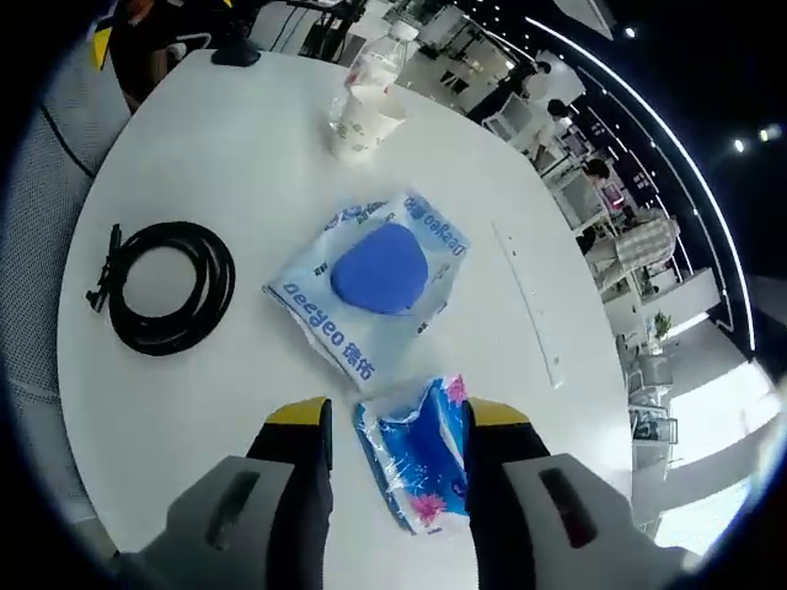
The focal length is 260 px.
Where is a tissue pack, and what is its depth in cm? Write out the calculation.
Location: (375, 277)
Edge pixels: (326, 227), (426, 327)
Apparent span = √((426 − 326)² + (327 − 227)²) = 141 px
Physical span ≈ 12.6 cm
Depth = focal length × physical span / apparent span = 260 × 12.6 / 141 = 23.2 cm
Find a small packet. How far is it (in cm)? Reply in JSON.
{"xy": [418, 461], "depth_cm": 17.2}
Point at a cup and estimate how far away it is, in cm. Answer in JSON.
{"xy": [363, 123], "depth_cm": 23.5}
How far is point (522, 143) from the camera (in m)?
2.080
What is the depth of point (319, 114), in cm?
30.2
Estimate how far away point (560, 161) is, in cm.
277.4
